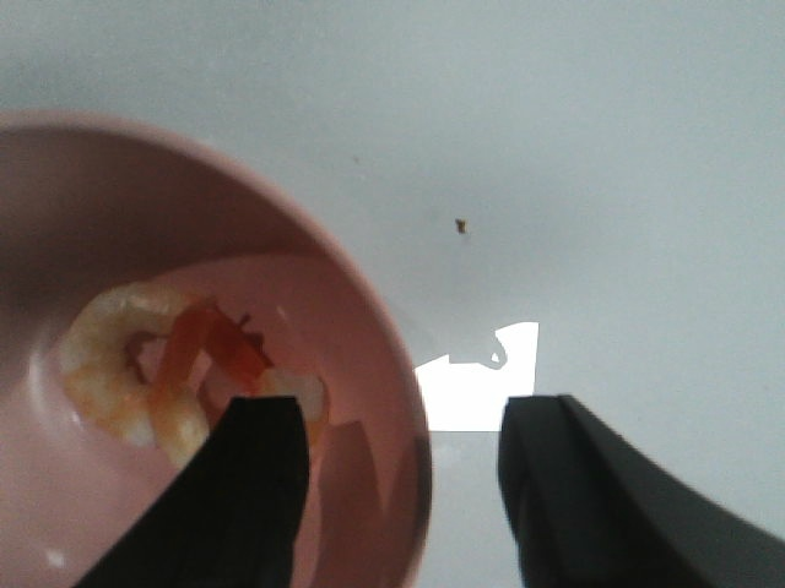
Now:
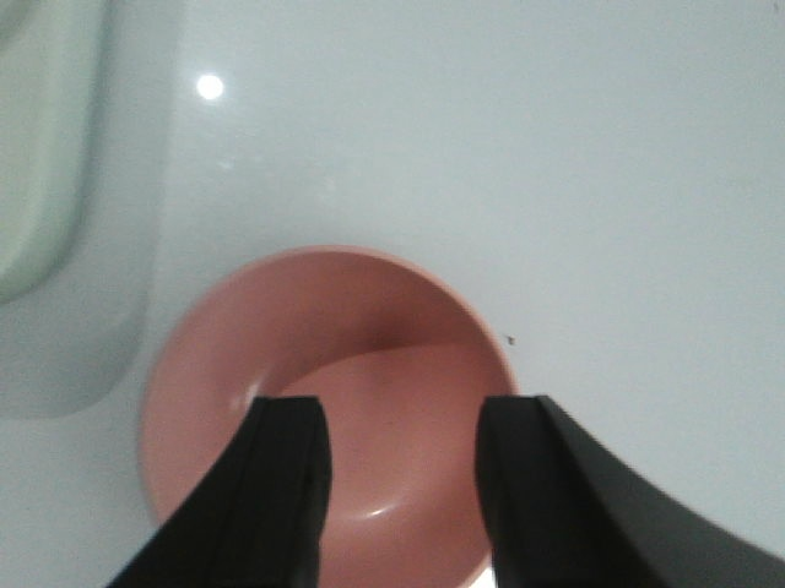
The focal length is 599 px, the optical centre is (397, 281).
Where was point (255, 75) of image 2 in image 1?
out of view
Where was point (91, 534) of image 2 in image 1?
out of view
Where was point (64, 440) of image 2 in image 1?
out of view
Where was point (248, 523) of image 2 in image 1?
on the gripper
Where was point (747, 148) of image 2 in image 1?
out of view
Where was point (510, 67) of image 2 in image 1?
out of view
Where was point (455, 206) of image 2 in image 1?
out of view
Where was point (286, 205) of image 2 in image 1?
out of view
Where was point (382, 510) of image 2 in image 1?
hidden
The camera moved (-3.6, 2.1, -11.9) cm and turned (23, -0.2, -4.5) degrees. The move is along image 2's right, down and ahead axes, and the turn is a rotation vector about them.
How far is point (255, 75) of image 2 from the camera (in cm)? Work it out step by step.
In image 1: out of view, so can't triangulate
Estimated depth ≈ 29.5 cm
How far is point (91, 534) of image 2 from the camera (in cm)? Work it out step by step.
In image 1: out of view, so can't triangulate
Estimated depth ≈ 25.2 cm
